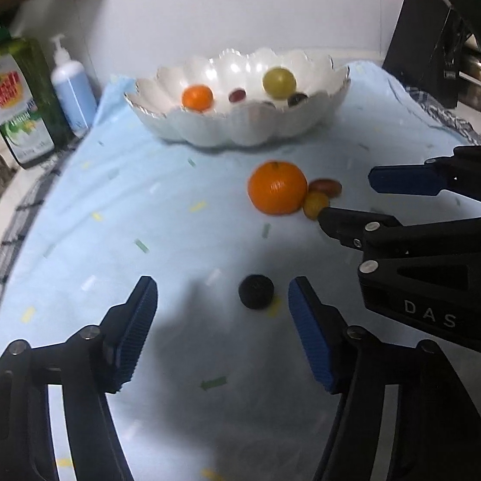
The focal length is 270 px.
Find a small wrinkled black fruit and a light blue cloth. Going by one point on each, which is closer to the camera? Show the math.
Small wrinkled black fruit: at (255, 290), depth ~ 15.3 cm
Light blue cloth: at (130, 189), depth ~ 25.7 cm
Comparison: 15.3 < 25.7
Closer: small wrinkled black fruit
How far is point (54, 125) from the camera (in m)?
0.35
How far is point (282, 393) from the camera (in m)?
0.11
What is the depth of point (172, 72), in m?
0.38
